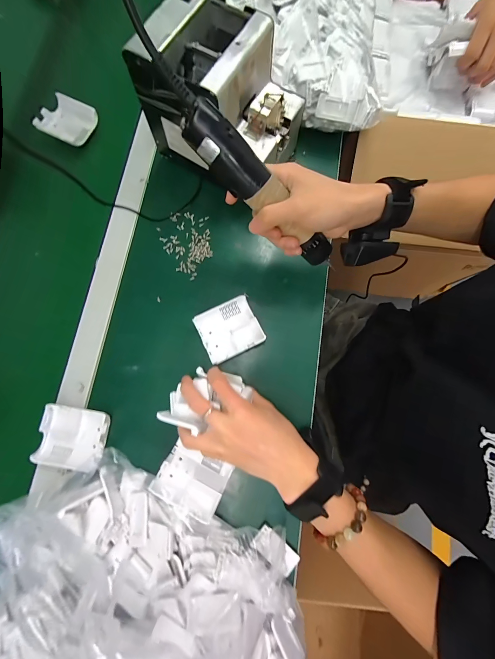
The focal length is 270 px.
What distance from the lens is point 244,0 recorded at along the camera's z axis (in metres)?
0.43

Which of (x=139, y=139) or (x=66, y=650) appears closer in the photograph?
(x=66, y=650)

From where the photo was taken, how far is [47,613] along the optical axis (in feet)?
0.96

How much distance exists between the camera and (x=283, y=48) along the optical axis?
1.293ft

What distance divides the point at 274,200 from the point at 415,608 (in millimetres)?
406

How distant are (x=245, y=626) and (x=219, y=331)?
311 millimetres

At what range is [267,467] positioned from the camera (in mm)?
280

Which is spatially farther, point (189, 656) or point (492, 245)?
point (492, 245)

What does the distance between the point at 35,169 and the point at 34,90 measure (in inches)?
16.07

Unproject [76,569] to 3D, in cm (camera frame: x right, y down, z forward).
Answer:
(-20.1, 28.2, 32.1)

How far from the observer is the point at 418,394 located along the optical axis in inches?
11.80

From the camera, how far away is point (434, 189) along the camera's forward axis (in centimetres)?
29.8

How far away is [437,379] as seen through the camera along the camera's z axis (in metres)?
0.28

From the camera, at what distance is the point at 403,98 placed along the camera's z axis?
0.54 metres

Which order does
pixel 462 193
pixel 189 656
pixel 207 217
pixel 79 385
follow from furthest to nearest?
pixel 207 217 → pixel 79 385 → pixel 462 193 → pixel 189 656

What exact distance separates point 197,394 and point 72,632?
27.7 centimetres

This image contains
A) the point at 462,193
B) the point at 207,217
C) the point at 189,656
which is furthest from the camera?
the point at 207,217

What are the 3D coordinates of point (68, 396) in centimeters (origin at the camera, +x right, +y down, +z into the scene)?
(-23.7, 8.9, 36.1)

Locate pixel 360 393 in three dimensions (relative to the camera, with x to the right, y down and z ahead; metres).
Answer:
(0.174, 0.099, 0.421)

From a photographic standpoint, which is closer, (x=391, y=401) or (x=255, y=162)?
(x=255, y=162)

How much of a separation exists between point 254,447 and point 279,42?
54.0 cm

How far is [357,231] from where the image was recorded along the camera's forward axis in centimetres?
31.9

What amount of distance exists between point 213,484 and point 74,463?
0.17 meters
